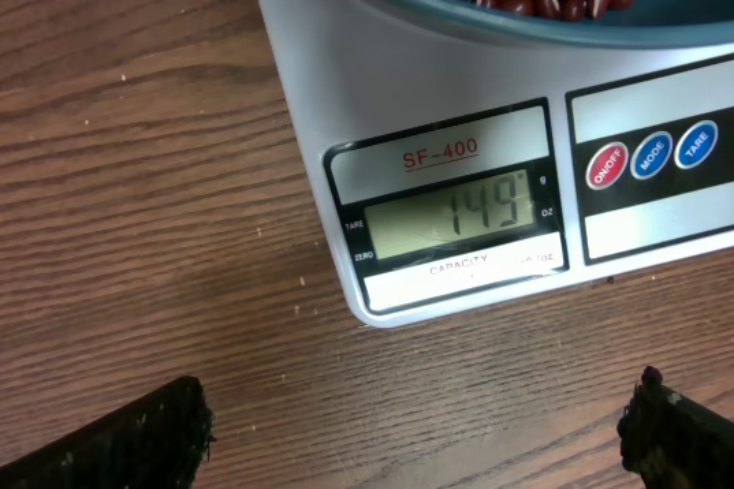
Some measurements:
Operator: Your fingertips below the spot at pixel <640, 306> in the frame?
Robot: Yes.
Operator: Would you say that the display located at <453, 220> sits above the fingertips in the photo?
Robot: Yes.
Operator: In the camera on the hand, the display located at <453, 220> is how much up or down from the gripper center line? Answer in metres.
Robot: 0.018 m up in the wrist view.
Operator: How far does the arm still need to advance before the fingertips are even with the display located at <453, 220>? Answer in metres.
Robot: 0.059 m from the fingertips.
